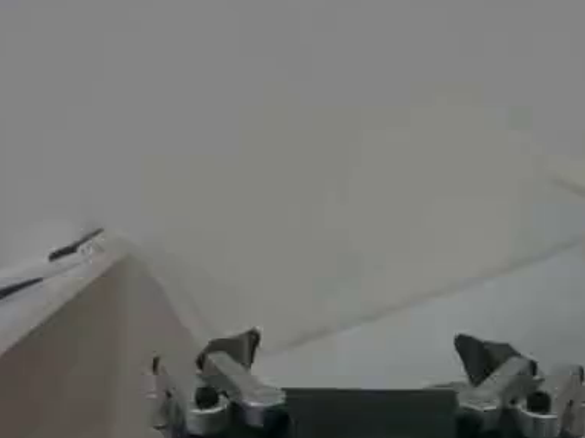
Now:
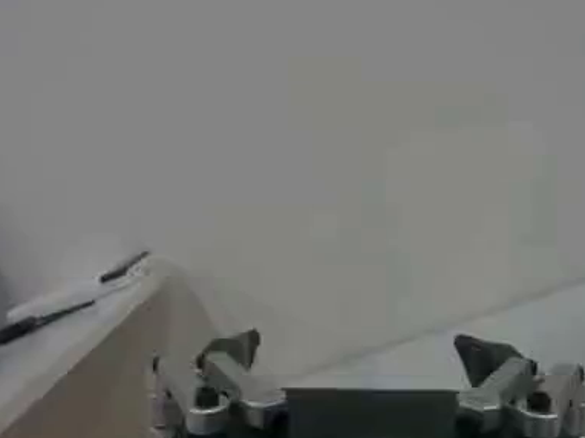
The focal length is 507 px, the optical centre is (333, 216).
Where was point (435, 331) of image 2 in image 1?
[399, 308]
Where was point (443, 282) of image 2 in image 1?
[403, 259]
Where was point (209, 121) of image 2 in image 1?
[163, 93]
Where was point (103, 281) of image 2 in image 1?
[52, 258]
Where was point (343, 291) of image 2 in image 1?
[303, 268]
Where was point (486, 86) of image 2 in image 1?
[446, 61]
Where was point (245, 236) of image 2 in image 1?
[203, 212]
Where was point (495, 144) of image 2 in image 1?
[455, 120]
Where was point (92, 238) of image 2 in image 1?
[42, 214]
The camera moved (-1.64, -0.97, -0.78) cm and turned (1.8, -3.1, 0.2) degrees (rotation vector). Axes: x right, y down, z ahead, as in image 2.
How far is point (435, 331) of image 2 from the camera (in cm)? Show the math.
In image 1: (399, 308)
Lens distortion: small
Corrected for the turn = (399, 308) rotated by (-1.8, 3.1, -0.2) degrees = (428, 325)
Disparity in x = 428 - 435 = -7 px, too small to triangulate
Depth by eye ≈ 64.7 cm
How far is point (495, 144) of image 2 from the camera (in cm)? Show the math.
In image 1: (455, 120)
Lens distortion: small
Corrected for the turn = (455, 120) rotated by (-1.8, 3.1, -0.2) degrees = (483, 135)
Disparity in x = 483 - 495 = -12 px
Pixels from centre = 483 - 333 = 150 px
Depth = (focal length × move right - pixels from centre × move ahead) / disparity = (507 × (-1.64) - 150 × (-0.78)) / (-12) = (-831.48 - (-117)) / (-12) = -714.48 / (-12) = 59.5 cm
